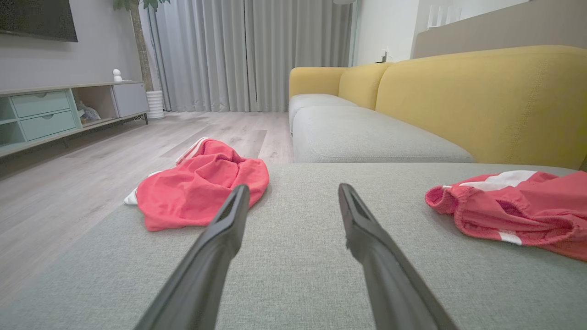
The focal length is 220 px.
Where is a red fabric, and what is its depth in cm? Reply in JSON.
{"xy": [182, 194], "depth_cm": 33.1}
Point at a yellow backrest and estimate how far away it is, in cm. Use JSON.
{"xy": [498, 100], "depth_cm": 69.0}
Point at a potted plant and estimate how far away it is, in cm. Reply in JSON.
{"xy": [156, 113], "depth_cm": 298.2}
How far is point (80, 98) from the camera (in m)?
2.123
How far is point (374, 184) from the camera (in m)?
0.392
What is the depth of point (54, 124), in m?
1.570
